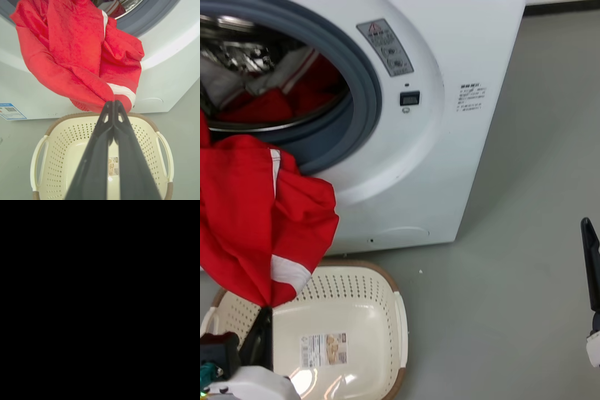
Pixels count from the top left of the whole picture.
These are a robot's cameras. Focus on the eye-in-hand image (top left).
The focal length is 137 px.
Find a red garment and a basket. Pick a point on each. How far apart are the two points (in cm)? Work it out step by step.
Red garment: at (78, 55), depth ≈ 20.8 cm
Basket: at (61, 130), depth ≈ 39.4 cm
Offset in the image plane ≈ 19.0 cm
Depth offset = 39.4 − 20.8 = 18.6 cm
Total distance = √(offset in the image plane² + depth offset²) = √(19.0² + 18.6²) = 26.6 cm
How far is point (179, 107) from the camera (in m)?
0.616
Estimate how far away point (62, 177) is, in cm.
41.0
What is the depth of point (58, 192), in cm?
36.8
